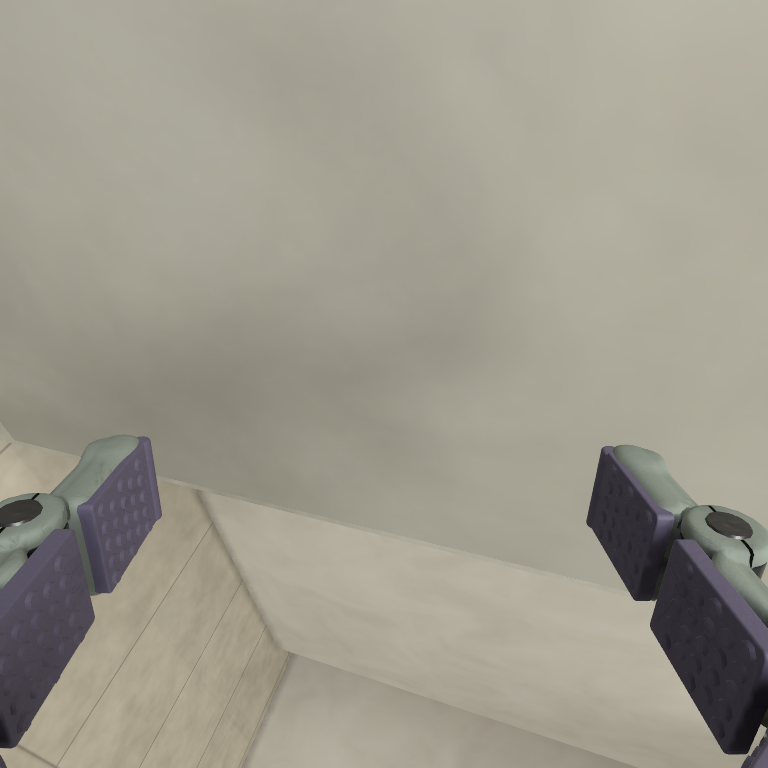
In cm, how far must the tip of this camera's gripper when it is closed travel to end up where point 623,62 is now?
43.0

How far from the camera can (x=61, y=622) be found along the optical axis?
0.096m

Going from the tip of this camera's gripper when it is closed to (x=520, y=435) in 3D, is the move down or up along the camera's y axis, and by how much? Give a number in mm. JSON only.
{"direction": "down", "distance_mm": 43}

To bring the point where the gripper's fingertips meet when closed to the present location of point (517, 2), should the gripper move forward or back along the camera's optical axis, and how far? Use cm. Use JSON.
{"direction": "forward", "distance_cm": 28.2}

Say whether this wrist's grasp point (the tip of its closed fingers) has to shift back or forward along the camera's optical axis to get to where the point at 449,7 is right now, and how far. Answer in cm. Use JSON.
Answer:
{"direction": "forward", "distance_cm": 29.8}

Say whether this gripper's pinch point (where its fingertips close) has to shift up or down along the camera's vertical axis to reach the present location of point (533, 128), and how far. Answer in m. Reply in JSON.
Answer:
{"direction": "up", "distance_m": 0.239}

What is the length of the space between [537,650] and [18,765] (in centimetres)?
179.5

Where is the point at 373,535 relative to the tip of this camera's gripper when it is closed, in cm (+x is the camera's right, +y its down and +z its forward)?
(-3.7, 53.4, 192.9)

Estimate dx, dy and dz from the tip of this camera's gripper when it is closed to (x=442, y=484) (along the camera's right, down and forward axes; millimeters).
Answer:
(90, 129, 710)

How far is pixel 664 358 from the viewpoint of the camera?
58.0 cm

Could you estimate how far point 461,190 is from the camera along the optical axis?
1.743 feet

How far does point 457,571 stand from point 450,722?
5.472 ft

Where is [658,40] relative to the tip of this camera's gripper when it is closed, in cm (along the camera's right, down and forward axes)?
(20.1, -27.2, 26.9)

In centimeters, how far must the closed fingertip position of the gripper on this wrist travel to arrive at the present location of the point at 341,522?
96.1

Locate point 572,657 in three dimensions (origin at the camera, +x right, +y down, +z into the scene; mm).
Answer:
(736, 1068, 2194)

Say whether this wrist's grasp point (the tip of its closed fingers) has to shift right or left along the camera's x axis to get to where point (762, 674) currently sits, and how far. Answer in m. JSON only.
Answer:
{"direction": "right", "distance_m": 0.056}

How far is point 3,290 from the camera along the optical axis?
0.885 m

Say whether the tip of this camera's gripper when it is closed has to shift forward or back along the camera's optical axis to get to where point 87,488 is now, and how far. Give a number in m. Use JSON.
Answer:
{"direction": "back", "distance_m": 0.028}

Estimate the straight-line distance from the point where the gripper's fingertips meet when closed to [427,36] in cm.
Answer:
44.0

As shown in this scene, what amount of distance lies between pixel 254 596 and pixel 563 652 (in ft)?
5.012
